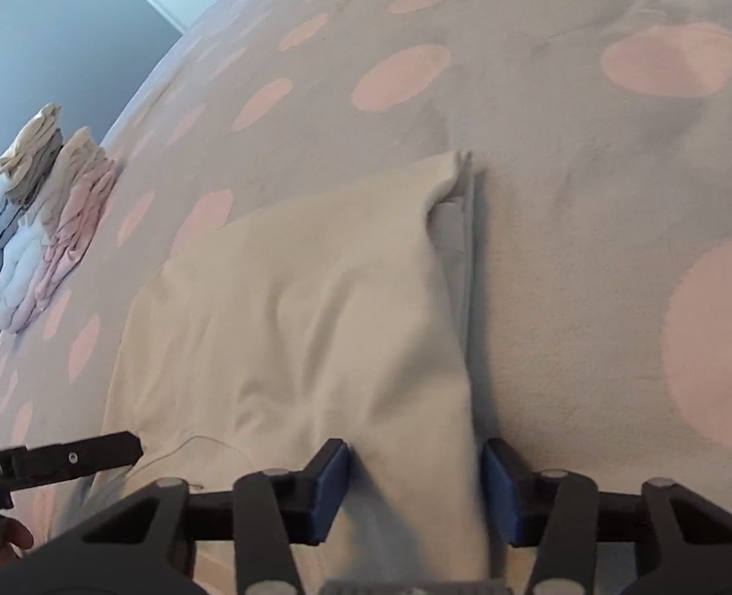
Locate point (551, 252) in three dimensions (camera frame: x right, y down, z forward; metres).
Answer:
(0.068, -0.017, 0.171)

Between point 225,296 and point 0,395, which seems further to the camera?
point 0,395

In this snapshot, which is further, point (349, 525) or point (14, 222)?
point (14, 222)

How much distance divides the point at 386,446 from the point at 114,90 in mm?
2667

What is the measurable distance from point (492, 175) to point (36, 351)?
618 millimetres

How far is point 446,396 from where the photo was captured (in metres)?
0.132

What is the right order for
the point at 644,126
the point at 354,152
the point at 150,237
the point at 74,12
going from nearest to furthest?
the point at 644,126 < the point at 354,152 < the point at 150,237 < the point at 74,12

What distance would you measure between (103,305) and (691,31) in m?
0.506

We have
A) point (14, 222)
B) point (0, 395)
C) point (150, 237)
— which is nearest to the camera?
point (150, 237)

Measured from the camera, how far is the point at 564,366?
146mm

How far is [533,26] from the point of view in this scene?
25.9cm

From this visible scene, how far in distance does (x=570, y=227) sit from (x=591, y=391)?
66 millimetres

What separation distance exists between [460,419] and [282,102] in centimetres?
36.3

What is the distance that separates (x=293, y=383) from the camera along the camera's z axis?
181 millimetres

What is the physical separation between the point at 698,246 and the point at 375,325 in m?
0.112

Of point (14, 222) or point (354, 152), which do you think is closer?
point (354, 152)

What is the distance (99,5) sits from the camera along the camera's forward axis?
2.076m

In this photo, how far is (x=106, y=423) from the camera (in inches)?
11.47

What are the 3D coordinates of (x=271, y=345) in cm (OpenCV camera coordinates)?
(-4.0, 2.0, 20.2)

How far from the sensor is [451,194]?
19.5cm

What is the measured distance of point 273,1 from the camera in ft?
2.563

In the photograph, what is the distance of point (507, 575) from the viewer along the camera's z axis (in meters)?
0.111

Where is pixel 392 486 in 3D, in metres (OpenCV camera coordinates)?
(0.007, 0.052, 0.128)
